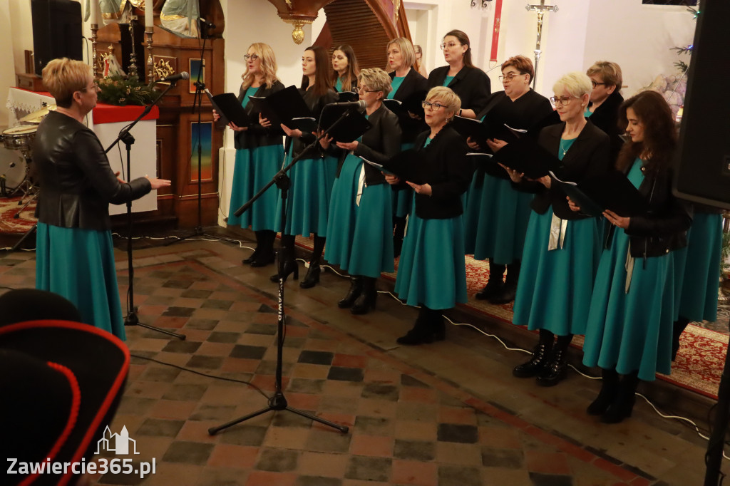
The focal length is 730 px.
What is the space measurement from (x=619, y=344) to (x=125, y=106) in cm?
515

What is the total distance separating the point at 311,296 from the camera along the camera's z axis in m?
5.82

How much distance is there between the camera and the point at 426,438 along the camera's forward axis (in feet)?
12.1

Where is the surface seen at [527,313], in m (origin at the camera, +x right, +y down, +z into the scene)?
(0.98, 0.42, 4.38)

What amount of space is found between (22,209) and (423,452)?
18.0 ft

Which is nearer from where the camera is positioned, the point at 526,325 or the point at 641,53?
the point at 526,325

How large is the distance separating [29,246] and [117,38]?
2685 mm

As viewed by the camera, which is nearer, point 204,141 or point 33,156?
point 33,156

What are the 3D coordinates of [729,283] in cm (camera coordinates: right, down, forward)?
(311, 35, 620)

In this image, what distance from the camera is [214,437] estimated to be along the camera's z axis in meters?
3.60

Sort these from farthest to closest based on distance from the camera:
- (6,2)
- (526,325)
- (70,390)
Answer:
(6,2) → (526,325) → (70,390)

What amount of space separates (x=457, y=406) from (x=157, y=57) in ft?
16.3

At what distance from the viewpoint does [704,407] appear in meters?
3.94

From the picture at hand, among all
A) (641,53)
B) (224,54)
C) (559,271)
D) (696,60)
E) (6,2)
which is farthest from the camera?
(641,53)

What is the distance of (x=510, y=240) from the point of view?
5324mm

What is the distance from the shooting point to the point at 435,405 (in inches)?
159

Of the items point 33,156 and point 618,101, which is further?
point 618,101

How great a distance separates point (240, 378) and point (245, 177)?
256 cm

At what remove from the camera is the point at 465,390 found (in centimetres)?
425

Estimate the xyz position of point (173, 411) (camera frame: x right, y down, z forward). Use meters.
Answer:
(-1.01, 0.89, 3.85)

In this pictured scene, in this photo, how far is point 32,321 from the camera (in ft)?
5.23

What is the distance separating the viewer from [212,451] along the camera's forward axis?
3.47 metres

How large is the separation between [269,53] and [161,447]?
368 centimetres
